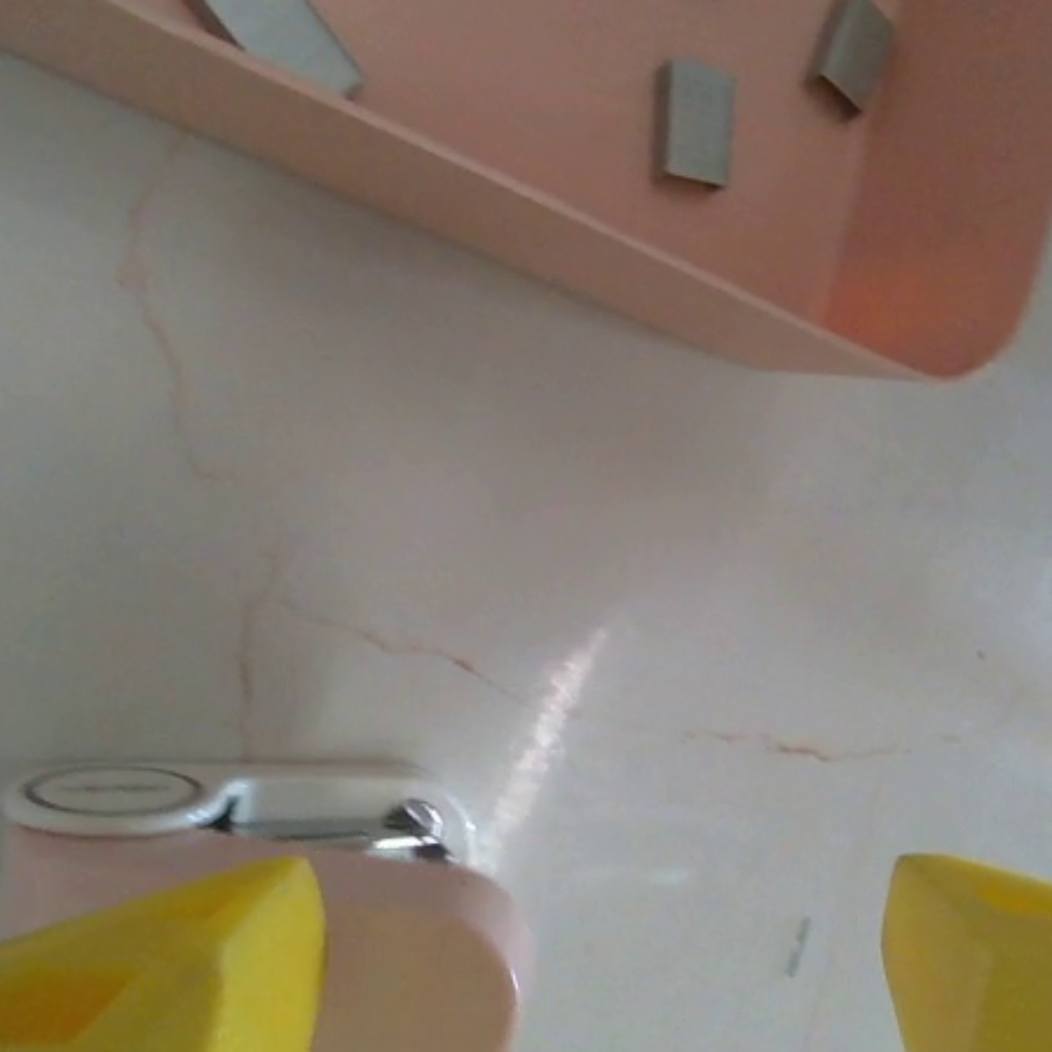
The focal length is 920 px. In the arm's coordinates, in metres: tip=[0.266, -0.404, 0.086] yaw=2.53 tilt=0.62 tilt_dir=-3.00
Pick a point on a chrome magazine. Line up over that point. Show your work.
Chrome magazine: at (235, 804)
Where the gripper would land: (426, 765)
Gap right in the image: about -0.031 m
Gap up in the image: about 0.000 m
Image right, in the arm's axes = (cos(yaw), sin(yaw)) = (cos(2.53), sin(2.53)) = (-0.819, 0.574)
Image up, in the arm's axes = (-sin(yaw), cos(yaw)) = (-0.574, -0.819)
Move = gap right * image right + gap up * image up = -0.031 * (-0.819, 0.574) + 0.000 * (-0.574, -0.819) = (0.025, -0.018) m
Goal = tip + move = (0.266, -0.404) + (0.025, -0.018) = (0.291, -0.422) m
Length of the move = sqrt(0.025^2 + (-0.018)^2) = 0.031 m
Lined up before the move (within 0.02 m)? 0.031 >= 0.02, so no
